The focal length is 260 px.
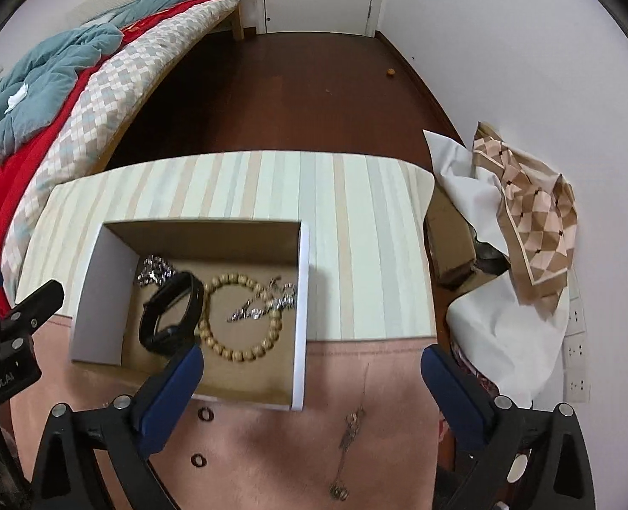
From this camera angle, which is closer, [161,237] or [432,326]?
[161,237]

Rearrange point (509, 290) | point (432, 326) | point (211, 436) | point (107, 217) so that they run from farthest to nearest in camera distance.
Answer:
point (509, 290)
point (107, 217)
point (432, 326)
point (211, 436)

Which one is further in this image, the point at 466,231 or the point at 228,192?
the point at 466,231

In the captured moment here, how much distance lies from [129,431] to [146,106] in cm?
157.1

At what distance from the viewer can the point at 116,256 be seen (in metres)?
0.19

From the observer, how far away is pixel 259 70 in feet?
3.87

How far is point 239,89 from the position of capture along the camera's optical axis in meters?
1.08

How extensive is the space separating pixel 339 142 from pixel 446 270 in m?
0.62

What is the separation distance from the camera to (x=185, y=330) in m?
0.18

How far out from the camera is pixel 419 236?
262mm

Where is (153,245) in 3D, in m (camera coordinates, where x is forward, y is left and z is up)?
(0.206, 0.145, 0.011)

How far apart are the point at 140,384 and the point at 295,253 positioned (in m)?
0.16

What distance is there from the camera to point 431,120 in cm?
106.3

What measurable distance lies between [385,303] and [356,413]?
0.10m

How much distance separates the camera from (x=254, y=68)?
119.8cm

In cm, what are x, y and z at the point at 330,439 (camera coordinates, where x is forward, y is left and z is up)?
(17.6, -1.4, -15.1)

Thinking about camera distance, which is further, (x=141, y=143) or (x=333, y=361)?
(x=141, y=143)

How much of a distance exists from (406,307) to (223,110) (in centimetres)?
115.5

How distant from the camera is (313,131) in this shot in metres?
0.95

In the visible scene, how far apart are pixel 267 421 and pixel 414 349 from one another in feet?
0.46

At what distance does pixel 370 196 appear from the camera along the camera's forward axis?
27.6 centimetres

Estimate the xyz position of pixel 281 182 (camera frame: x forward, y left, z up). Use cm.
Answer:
(27.7, 3.5, 7.9)

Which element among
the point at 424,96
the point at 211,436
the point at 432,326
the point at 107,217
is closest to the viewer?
the point at 211,436
